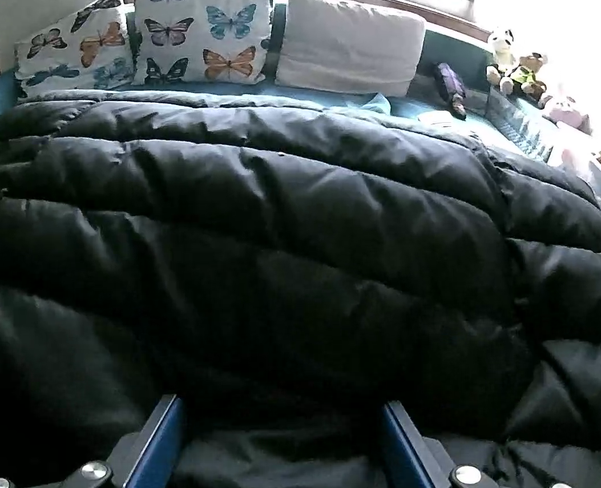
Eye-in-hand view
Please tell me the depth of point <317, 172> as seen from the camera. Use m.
0.123 m, roughly.
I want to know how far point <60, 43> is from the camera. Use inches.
46.1 in from the camera.
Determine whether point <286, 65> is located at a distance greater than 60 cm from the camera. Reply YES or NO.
YES
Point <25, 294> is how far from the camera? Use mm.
It's roughly 108 mm from the lens.
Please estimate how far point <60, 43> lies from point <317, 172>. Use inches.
That's roughly 71.7 in.
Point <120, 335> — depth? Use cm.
I'd say 11.0 cm.
